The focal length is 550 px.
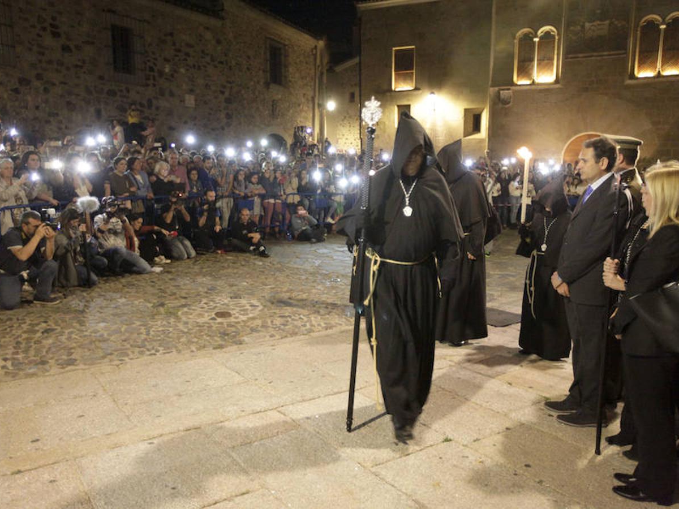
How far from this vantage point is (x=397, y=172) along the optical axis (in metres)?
3.77

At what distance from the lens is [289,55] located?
2713 centimetres

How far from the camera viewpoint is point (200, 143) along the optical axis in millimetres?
21452

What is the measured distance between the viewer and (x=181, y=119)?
20480 millimetres

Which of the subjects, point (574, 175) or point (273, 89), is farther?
point (273, 89)

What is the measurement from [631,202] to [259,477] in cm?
312

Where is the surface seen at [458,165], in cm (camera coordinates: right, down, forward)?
(127, -95, 586)

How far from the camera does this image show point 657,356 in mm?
2846

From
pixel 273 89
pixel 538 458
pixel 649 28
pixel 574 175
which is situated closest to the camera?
pixel 538 458

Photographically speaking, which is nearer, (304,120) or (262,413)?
(262,413)

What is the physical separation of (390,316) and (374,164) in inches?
608

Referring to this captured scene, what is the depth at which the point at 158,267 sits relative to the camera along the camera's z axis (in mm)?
9930

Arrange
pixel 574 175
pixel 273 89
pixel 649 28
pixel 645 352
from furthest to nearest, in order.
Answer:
1. pixel 273 89
2. pixel 649 28
3. pixel 574 175
4. pixel 645 352

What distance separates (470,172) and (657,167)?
2944 mm

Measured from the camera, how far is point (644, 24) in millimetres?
21305

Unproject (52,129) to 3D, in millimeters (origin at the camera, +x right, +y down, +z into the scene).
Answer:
(-8231, -3597, 16067)

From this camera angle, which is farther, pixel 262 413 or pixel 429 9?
pixel 429 9

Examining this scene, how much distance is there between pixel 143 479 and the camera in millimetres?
3209

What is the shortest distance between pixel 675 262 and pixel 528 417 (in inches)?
71.4

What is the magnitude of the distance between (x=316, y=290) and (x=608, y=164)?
5260 millimetres

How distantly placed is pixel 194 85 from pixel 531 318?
60.8 ft

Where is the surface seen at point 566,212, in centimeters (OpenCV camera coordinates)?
(209, -39, 503)

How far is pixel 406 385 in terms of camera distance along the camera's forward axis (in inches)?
150
